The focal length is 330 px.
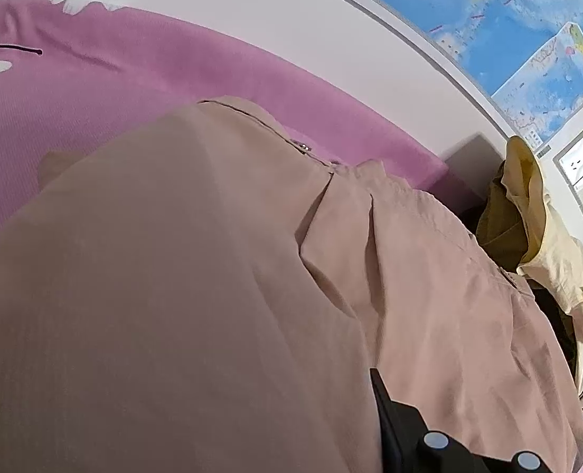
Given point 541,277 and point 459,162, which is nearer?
point 541,277

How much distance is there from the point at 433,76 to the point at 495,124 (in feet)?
0.36

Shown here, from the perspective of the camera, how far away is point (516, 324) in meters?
0.23

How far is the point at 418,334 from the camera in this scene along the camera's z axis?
0.14 metres

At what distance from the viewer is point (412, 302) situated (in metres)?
0.15

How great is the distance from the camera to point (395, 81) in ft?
1.01

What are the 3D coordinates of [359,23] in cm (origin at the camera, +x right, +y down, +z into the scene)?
(6.3, -21.4, 26.4)

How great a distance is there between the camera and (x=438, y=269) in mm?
185

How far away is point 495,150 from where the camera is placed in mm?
359

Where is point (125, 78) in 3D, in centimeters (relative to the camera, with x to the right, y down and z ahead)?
(-15.1, -15.4, 24.7)

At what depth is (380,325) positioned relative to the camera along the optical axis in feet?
0.43

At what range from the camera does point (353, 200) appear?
0.17 meters

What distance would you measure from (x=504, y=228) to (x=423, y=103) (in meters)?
0.17

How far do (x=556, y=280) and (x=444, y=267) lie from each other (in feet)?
0.73

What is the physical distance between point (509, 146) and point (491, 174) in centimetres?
7.2

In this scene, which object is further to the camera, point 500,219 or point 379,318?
point 500,219

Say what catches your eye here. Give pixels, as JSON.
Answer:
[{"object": "large beige garment", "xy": [195, 305]}]

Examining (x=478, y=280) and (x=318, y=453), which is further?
(x=478, y=280)
